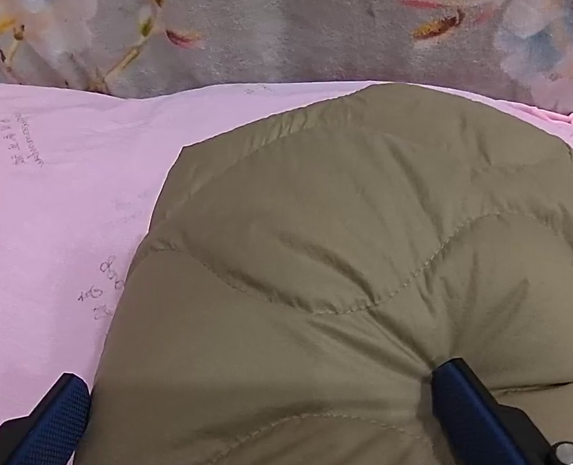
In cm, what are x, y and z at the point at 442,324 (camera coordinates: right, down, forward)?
(4.1, 2.4, 10.3)

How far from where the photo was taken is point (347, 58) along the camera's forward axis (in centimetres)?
38.5

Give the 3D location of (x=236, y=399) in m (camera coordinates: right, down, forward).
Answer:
(-0.011, 0.038, 0.089)

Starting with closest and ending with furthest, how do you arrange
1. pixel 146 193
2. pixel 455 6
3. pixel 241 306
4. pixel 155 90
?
pixel 241 306 → pixel 146 193 → pixel 455 6 → pixel 155 90

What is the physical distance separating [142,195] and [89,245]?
54 millimetres

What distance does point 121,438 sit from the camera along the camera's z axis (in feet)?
0.281

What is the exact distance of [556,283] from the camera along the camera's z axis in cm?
10.2

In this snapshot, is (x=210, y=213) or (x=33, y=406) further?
(x=33, y=406)

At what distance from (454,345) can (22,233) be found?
10.16 inches

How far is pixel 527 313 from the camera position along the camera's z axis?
9.9 centimetres

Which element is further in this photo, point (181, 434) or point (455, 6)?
point (455, 6)

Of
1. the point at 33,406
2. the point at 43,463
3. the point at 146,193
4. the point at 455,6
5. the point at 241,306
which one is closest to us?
the point at 43,463

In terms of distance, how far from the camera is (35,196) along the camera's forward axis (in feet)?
0.857

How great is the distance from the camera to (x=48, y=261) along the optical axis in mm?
225

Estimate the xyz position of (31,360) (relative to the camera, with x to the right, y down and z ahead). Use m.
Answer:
(-0.129, 0.064, 0.176)

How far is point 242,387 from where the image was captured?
0.091 meters

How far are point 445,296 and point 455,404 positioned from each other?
29mm

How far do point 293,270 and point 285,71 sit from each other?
338 mm

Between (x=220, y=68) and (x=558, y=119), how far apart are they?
0.369 meters

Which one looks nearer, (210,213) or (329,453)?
(329,453)

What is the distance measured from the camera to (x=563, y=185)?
12.5cm

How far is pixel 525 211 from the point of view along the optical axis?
117 millimetres

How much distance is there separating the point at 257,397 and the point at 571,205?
11.9 centimetres
